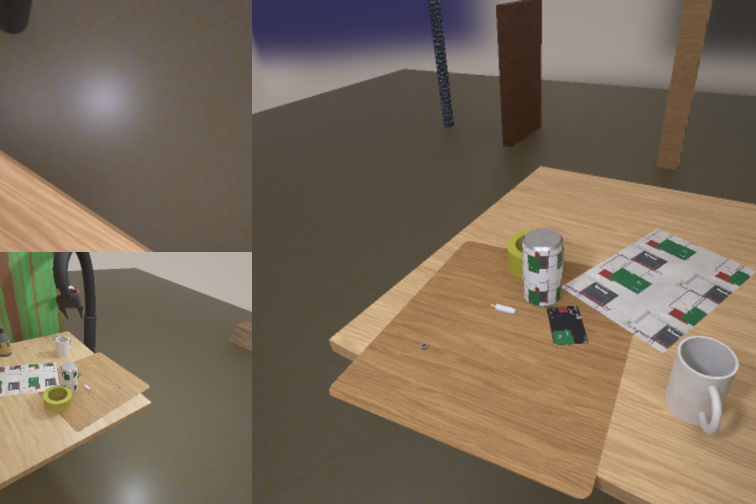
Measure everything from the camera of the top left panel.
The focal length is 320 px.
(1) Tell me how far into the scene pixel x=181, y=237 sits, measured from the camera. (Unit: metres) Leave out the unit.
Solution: 1.083
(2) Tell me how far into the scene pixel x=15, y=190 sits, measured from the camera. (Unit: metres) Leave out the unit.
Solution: 0.223
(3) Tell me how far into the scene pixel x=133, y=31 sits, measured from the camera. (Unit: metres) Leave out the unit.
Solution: 0.982
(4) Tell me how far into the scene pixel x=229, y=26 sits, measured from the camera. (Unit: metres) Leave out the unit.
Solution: 1.093
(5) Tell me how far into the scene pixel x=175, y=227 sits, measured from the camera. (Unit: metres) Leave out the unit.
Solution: 1.073
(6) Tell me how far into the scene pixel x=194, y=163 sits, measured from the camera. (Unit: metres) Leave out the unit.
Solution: 1.081
